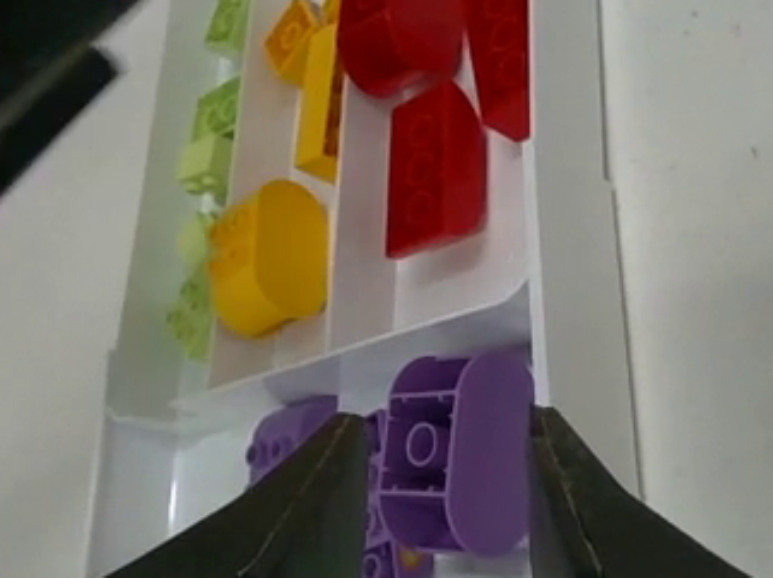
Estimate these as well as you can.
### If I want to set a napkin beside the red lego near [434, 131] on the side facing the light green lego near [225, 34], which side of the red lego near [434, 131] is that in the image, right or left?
left

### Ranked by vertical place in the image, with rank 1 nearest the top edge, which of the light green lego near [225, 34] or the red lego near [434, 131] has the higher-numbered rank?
the red lego

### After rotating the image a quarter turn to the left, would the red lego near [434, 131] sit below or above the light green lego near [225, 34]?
above

